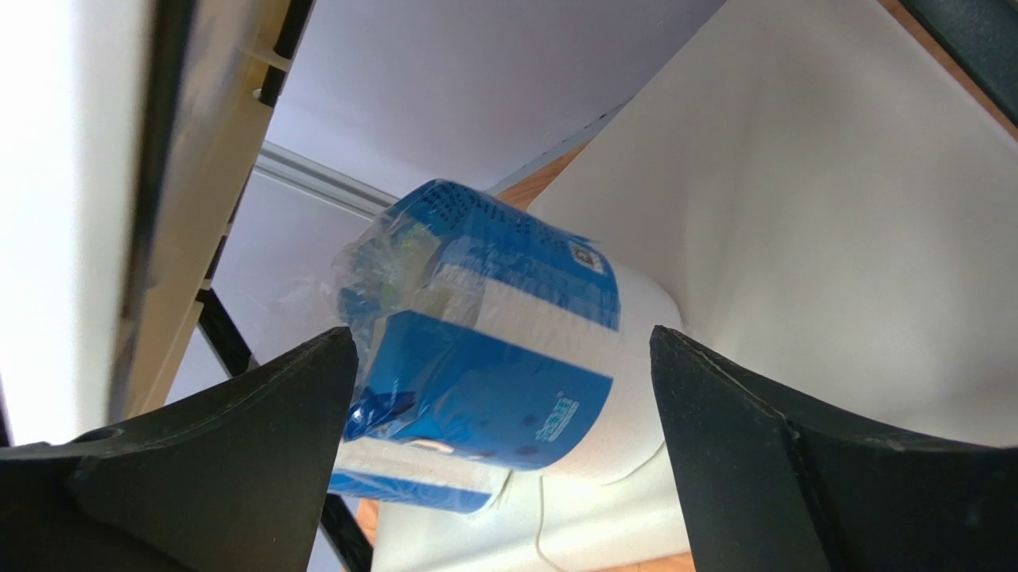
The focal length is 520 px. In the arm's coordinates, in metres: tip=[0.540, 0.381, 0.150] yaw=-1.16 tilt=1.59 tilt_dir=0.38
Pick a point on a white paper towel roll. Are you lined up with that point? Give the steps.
White paper towel roll: pixel (386, 471)
Spot straight below the gripper: (723, 426)
Gap right in the image: about -0.151 m
Gap up in the image: about 0.018 m (as if seen from straight overhead; perspective puts the point's pixel below the landing spot)
Image right, in the arm's axes = (cos(yaw), sin(yaw)) = (cos(-1.16), sin(-1.16)) = (0.399, -0.917)
Image up, in the arm's axes = (-sin(yaw), cos(yaw)) = (0.917, 0.399)
Move = gap right * image right + gap up * image up = -0.151 * (0.399, -0.917) + 0.018 * (0.917, 0.399) = (-0.044, 0.146) m
Target = tip + move = (0.540, 0.381) + (-0.044, 0.146) = (0.496, 0.527) m
Distance to move = sqrt((-0.044)^2 + 0.146^2) = 0.152 m
Lined up (within 0.02 m)? 0.152 >= 0.02, so no
